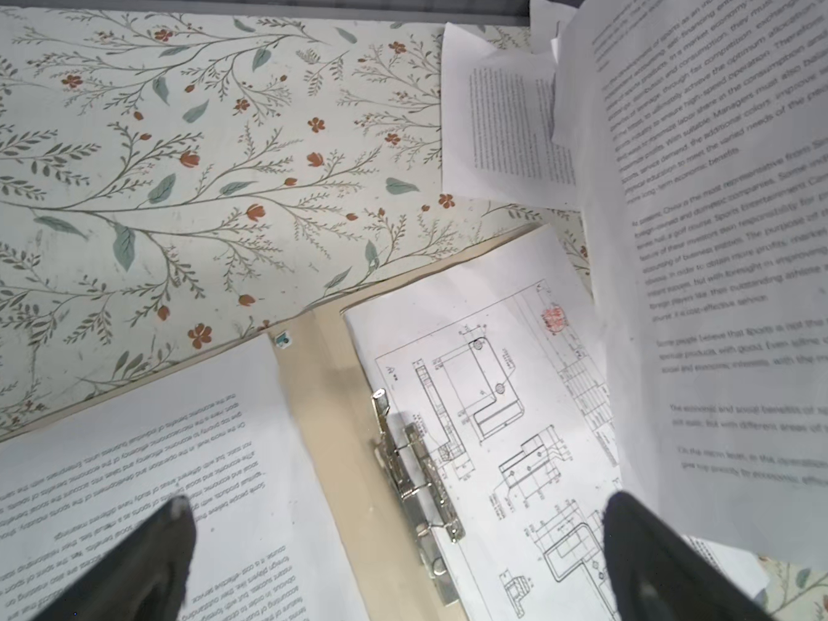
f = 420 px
Q: Does the TCP fall short of the metal clip at (415, 487) after 6 cm along its heading? Format: JSON
A: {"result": true}
Q: Give the horizontal offset in the image from the fingertips to the metal clip at (415, 487). (Unit: centimeters) Format: JSON Positive means right.
A: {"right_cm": 1.4}
